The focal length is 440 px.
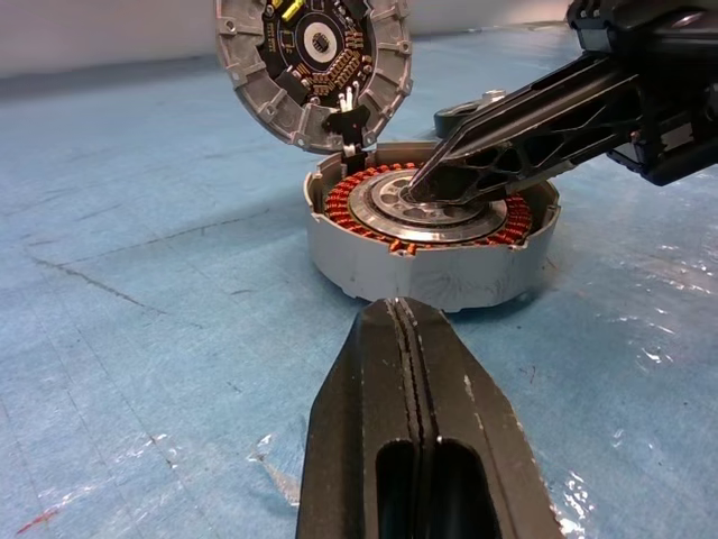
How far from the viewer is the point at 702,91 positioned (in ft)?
0.395

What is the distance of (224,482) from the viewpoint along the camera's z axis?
104mm

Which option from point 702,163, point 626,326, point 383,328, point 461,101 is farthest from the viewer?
point 461,101

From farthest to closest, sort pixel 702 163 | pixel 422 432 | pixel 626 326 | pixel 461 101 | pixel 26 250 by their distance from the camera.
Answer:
pixel 461 101
pixel 26 250
pixel 626 326
pixel 702 163
pixel 422 432

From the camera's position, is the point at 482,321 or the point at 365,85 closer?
the point at 482,321

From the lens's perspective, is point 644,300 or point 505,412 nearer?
point 505,412

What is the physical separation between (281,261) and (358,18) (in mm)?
110

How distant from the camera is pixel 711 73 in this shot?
11.4cm

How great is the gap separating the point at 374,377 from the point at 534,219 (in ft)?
0.399

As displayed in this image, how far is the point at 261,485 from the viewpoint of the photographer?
0.103 meters

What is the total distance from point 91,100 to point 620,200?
428 millimetres

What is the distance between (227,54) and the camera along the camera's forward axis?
158 millimetres

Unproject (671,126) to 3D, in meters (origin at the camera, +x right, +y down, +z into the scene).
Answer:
(0.091, -0.042, 0.126)

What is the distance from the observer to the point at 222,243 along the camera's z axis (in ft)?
0.640

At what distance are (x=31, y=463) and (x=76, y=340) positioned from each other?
0.045 meters

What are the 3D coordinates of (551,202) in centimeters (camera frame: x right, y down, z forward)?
(7.0, -2.5, 15.8)

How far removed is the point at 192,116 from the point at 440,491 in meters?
0.364

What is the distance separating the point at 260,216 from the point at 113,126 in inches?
7.93

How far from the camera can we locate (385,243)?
0.456 ft

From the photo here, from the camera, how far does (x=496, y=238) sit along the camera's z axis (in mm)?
146

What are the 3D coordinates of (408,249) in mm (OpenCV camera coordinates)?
(16, -7, 141)

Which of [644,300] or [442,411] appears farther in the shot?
[644,300]

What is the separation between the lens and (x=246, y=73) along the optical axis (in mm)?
163
